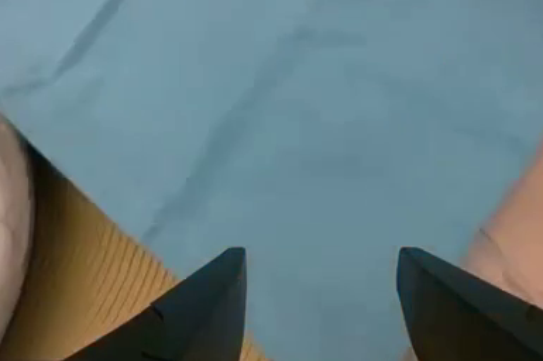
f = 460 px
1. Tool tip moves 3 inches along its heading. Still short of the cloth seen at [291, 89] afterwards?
yes
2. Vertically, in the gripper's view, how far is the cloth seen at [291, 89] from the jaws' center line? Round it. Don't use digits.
one inch up
